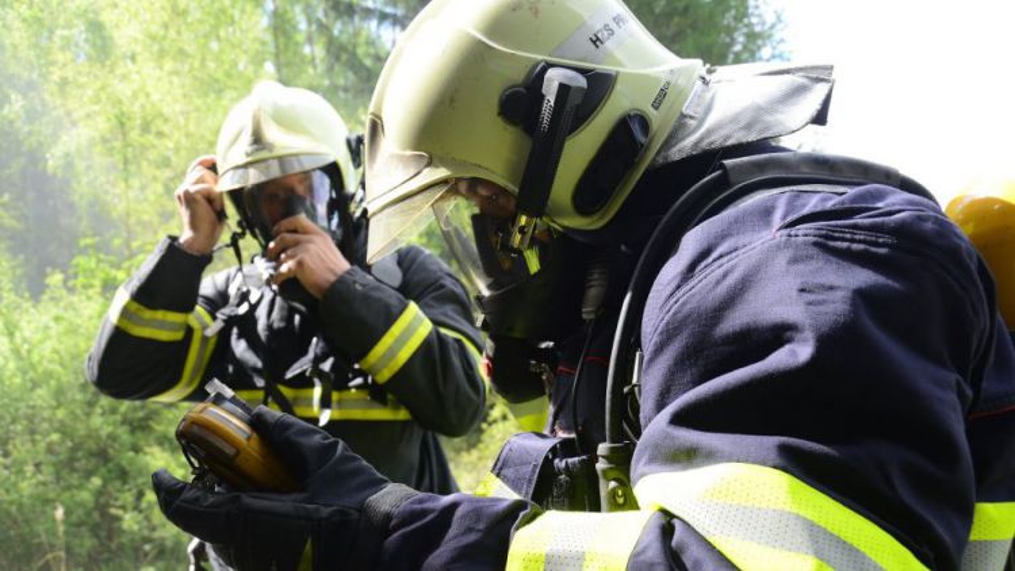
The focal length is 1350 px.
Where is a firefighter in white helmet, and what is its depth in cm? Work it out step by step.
Location: (299, 301)
Edges: (177, 191), (458, 435)
Apparent size = sqrt((458 - 177)^2 + (435 - 191)^2) = 372 px
Real size ≈ 63.7 cm
Depth = focal length * real size / apparent size = 1350 * 63.7 / 372 = 231.2 cm
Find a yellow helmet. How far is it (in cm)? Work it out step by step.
Location: (286, 152)
Edges: (237, 103), (347, 218)
Apparent size = sqrt((347 - 237)^2 + (218 - 103)^2) = 159 px
Real size ≈ 28.6 cm
Depth = focal length * real size / apparent size = 1350 * 28.6 / 159 = 242.8 cm
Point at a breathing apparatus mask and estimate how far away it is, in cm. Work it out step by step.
Location: (288, 204)
Edges: (237, 260), (340, 181)
Apparent size = sqrt((340 - 237)^2 + (260 - 181)^2) = 130 px
Real size ≈ 23.0 cm
Depth = focal length * real size / apparent size = 1350 * 23.0 / 130 = 238.8 cm
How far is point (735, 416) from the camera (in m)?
1.380
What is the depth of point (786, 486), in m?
1.337
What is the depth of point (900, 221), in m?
1.389
